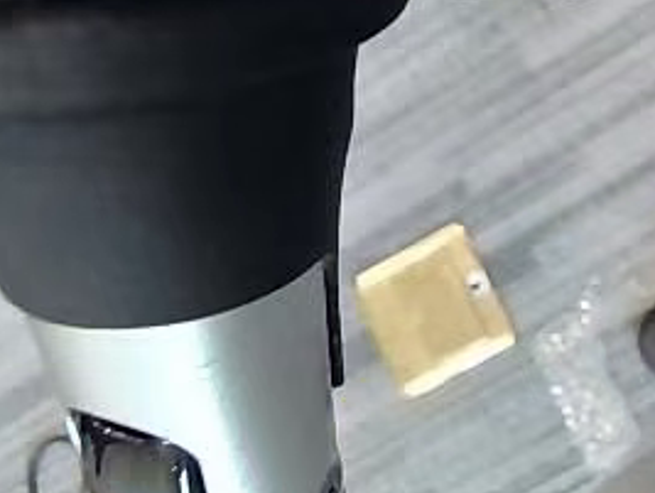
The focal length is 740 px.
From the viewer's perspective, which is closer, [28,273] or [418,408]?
[28,273]

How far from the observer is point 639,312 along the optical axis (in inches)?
22.82

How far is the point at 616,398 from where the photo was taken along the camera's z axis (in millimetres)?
587

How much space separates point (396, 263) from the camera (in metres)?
0.677

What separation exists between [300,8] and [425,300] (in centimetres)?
62.4

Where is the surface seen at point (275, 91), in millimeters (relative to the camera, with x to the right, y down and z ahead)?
(-4, -11, 55)

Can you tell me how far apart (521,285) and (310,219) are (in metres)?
0.583

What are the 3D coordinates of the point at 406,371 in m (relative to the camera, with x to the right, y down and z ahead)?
(0.070, 0.108, 0.670)

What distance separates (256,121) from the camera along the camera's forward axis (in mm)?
56

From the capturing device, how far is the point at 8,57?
5.0 centimetres

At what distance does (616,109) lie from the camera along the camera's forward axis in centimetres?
58.4

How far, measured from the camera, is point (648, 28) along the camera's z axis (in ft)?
1.874

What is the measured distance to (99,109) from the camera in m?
0.052

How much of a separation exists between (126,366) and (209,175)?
0.021 metres

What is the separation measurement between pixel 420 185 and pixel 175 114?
2.036ft

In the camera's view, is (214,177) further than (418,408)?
No

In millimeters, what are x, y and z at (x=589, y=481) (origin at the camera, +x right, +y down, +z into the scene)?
(210, 188, 599)

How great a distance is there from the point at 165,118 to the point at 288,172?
1.1 cm

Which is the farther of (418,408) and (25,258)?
(418,408)

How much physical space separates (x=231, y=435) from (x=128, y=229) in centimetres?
2.4

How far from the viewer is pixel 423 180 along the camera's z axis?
0.664 meters
